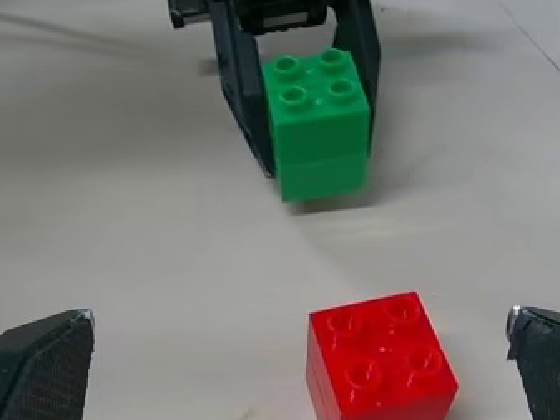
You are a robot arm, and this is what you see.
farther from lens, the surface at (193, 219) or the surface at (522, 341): The surface at (193, 219).
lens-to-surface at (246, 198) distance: 9.6 in.
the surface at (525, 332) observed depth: 3.9 in.
